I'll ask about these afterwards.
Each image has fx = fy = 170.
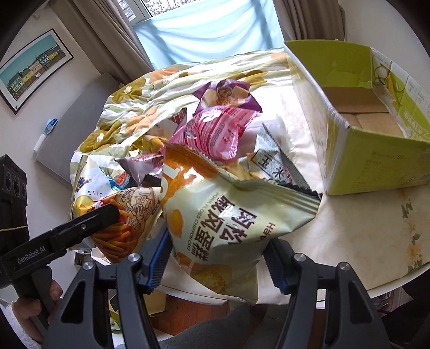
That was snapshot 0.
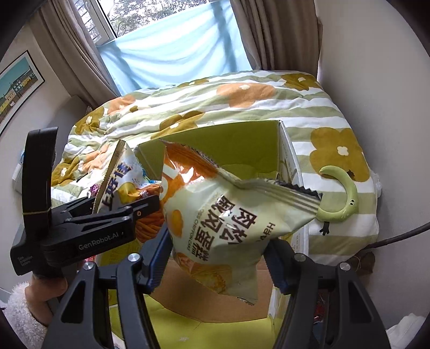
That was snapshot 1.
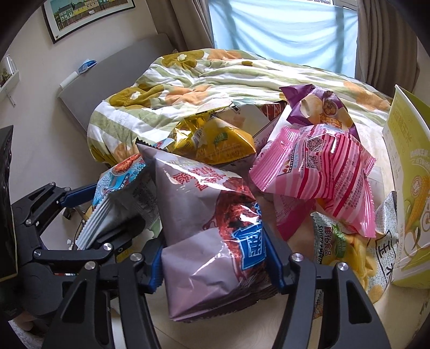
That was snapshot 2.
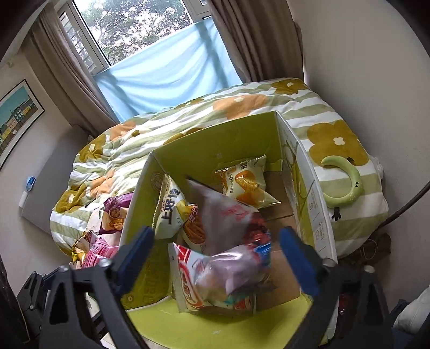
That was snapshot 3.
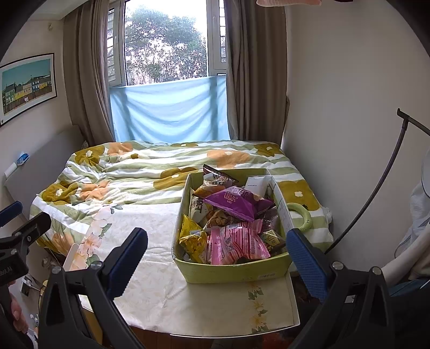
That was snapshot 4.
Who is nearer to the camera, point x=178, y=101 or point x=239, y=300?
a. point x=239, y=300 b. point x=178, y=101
a. point x=239, y=300
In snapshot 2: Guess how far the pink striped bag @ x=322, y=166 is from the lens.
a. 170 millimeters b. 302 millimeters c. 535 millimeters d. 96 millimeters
d. 96 millimeters
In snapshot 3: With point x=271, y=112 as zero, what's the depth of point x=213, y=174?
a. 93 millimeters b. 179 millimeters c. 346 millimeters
a. 93 millimeters
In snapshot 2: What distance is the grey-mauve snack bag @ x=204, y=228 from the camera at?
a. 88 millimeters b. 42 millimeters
a. 88 millimeters
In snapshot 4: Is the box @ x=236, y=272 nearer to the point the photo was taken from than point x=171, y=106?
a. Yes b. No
a. Yes
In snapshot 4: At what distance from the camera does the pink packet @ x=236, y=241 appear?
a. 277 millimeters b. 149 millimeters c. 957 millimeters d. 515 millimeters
a. 277 millimeters
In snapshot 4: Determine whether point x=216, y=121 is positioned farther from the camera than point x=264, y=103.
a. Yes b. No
a. Yes
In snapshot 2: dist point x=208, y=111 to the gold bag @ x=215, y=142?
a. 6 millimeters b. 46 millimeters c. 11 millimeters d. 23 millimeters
b. 46 millimeters
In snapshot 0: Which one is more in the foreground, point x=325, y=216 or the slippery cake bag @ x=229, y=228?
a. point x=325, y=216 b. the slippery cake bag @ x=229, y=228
b. the slippery cake bag @ x=229, y=228
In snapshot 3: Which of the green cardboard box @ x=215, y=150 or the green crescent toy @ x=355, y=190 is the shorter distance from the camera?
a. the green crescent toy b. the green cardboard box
b. the green cardboard box
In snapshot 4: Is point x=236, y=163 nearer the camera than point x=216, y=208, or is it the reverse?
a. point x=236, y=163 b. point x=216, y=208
b. point x=216, y=208
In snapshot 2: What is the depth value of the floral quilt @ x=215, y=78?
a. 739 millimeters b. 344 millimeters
a. 739 millimeters
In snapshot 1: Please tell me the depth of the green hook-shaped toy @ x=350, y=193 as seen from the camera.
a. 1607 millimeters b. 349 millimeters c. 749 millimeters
b. 349 millimeters
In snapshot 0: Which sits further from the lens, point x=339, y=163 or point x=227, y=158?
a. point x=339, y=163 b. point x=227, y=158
b. point x=227, y=158
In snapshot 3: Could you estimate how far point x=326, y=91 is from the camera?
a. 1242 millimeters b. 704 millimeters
b. 704 millimeters
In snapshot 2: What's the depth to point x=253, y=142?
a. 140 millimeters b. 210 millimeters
a. 140 millimeters
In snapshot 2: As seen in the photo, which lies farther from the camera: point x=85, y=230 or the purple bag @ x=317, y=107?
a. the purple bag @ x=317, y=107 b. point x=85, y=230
a. the purple bag @ x=317, y=107
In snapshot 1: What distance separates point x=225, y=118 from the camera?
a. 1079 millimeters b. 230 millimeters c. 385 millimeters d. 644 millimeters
d. 644 millimeters
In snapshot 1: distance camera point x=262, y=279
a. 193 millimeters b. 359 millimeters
a. 193 millimeters
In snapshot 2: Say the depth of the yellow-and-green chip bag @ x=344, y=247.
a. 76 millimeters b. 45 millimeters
a. 76 millimeters
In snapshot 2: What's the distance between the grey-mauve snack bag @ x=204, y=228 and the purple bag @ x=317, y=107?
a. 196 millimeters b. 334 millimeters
a. 196 millimeters
